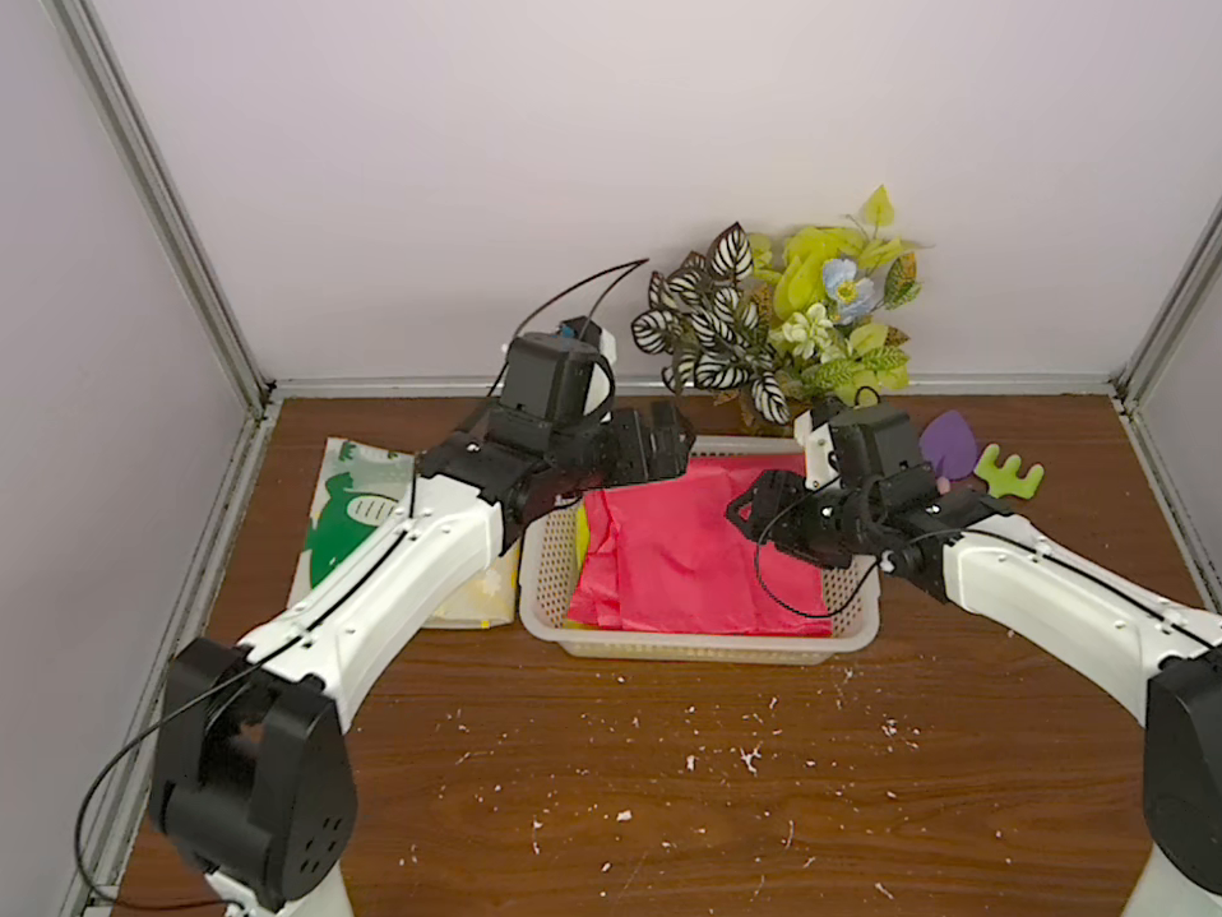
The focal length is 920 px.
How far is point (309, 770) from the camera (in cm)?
45.9
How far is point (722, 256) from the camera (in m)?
0.988
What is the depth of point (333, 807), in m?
0.495
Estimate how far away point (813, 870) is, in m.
0.844
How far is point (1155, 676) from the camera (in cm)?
48.7
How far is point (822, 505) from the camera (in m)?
0.795
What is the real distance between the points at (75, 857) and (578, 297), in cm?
44.9
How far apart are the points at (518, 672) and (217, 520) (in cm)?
47.4
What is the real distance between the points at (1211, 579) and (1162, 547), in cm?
7.7
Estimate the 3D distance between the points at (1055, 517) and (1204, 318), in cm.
31.4
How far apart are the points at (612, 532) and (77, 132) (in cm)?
67.5
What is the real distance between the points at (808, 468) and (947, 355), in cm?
48.7
